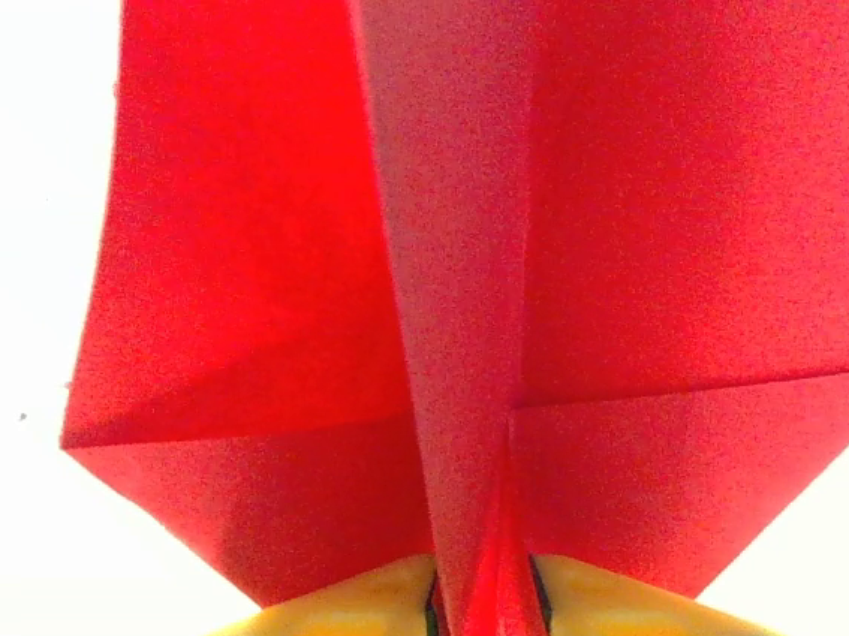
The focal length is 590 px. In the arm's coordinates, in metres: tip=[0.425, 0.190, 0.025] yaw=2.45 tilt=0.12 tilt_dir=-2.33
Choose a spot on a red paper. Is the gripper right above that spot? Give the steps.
Red paper: at (473, 283)
Where the gripper would land: (487, 582)
Error right in the image ≈ -0.002 m
Error up in the image ≈ 0.048 m
Image right, in the arm's axes = (cos(yaw), sin(yaw)) = (cos(2.45), sin(2.45)) = (-0.770, 0.638)
Image up, in the arm's axes = (-sin(yaw), cos(yaw)) = (-0.638, -0.770)
Move = error right * image right + error up * image up = -0.002 * (-0.770, 0.638) + 0.048 * (-0.638, -0.770) = (-0.029, -0.038) m
New position = tip + move = (0.425, 0.190) + (-0.029, -0.038) = (0.396, 0.152) m
Length of the move = sqrt((-0.029)^2 + (-0.038)^2) = 0.048 m
Lined up (within 0.02 m)? 0.048 >= 0.02, so no
